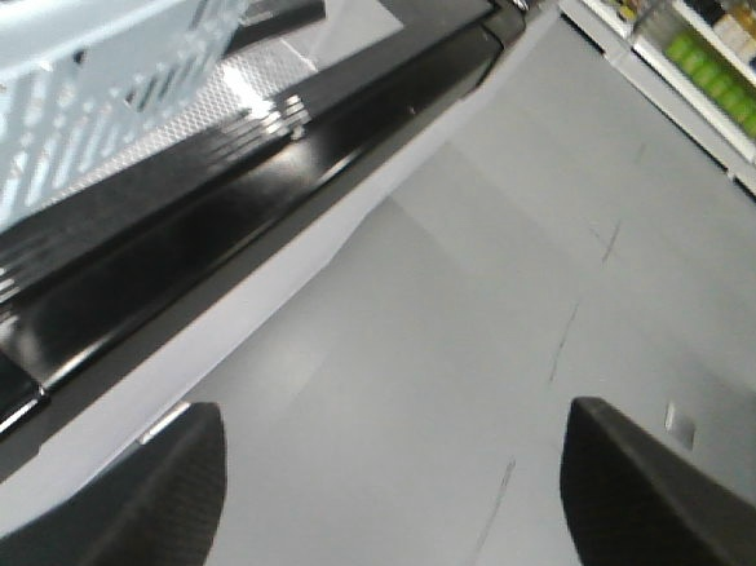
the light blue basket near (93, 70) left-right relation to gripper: left
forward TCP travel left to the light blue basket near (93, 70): 16 cm
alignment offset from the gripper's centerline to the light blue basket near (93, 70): 11 cm to the left, then 6 cm up
